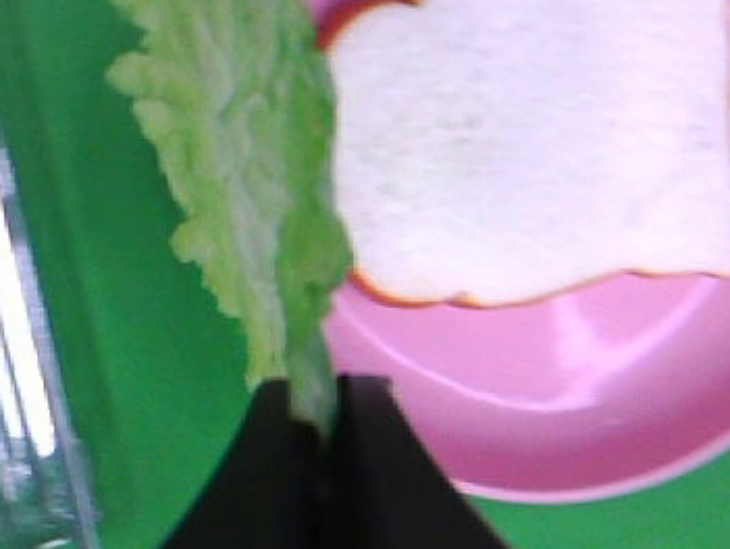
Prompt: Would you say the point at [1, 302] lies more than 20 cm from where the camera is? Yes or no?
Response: Yes.

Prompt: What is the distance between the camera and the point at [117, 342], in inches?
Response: ~12.3 in.

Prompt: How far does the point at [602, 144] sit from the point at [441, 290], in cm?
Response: ~6.4 cm.

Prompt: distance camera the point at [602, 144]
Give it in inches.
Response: ~12.0 in.

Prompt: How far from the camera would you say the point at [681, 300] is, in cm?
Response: ~34.4 cm.

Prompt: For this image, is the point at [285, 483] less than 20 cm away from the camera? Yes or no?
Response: Yes.

